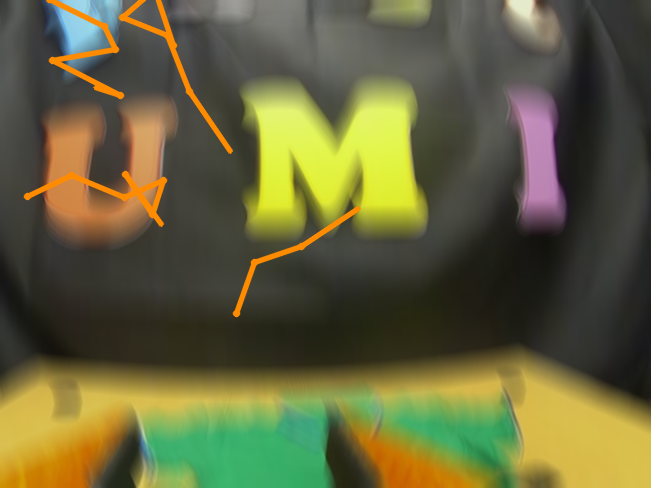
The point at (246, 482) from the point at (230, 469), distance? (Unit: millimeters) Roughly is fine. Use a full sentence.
distance from the point at (246, 482) to the point at (230, 469) is roughly 35mm
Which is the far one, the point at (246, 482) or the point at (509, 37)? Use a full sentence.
Looking at the point at (246, 482) and the point at (509, 37), the one further back is the point at (509, 37).
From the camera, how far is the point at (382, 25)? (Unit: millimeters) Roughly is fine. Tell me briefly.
The depth of the point at (382, 25) is 766mm.
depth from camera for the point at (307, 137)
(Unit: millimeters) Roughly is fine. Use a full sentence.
As far as I can tell, the point at (307, 137) is 721mm from the camera.
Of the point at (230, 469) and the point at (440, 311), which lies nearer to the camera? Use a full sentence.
Of the point at (230, 469) and the point at (440, 311), the one in front from the camera's view is the point at (230, 469).
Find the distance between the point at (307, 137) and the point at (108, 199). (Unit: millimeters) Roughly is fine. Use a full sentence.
The vector from the point at (307, 137) to the point at (108, 199) has a length of 410mm.
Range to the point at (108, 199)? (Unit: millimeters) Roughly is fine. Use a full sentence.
Along the camera's viewing axis, the point at (108, 199) is 669mm out.
